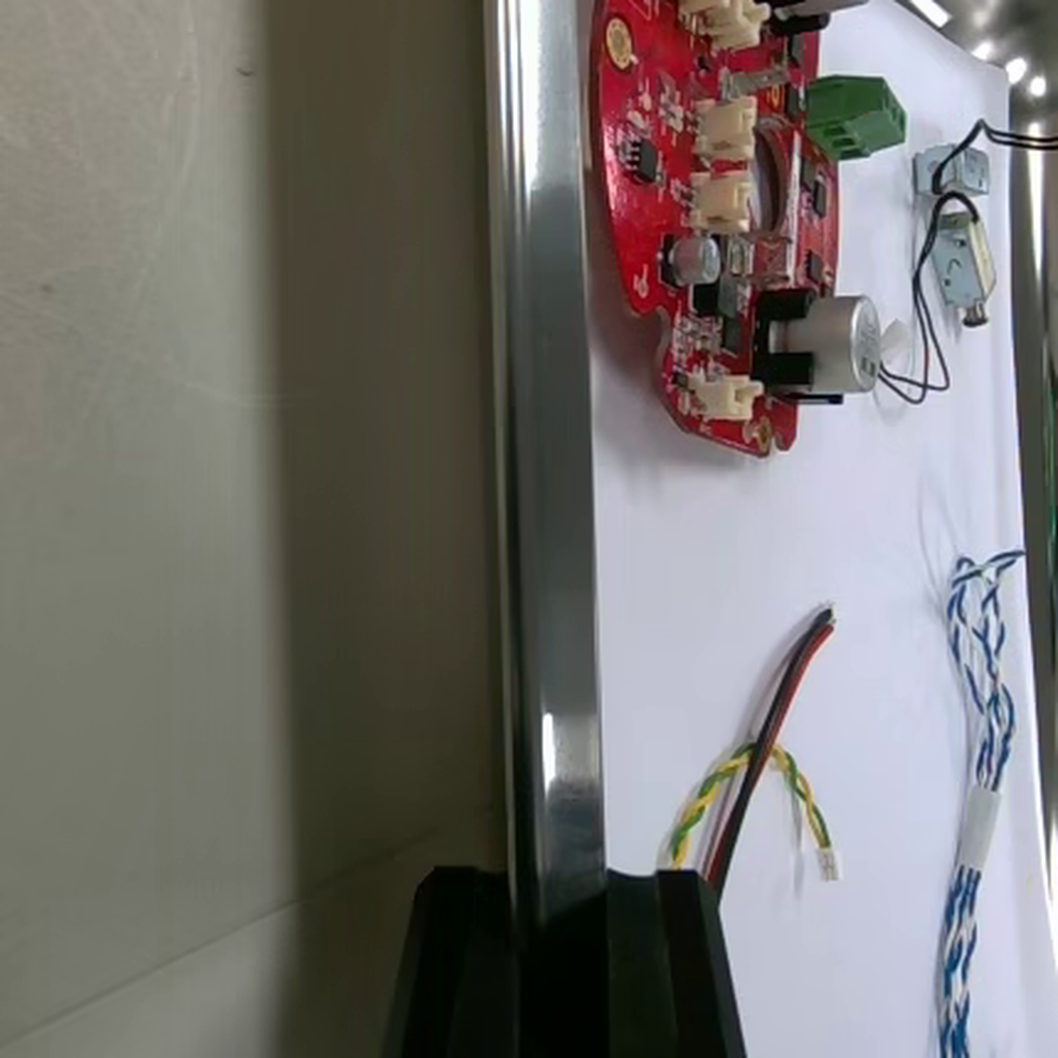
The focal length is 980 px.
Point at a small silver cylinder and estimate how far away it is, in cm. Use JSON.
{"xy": [844, 341], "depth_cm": 15.4}
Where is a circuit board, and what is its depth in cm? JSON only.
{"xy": [652, 90], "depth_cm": 13.3}
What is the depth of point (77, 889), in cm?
8.8
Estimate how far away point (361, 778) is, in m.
0.111
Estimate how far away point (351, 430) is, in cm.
11.1
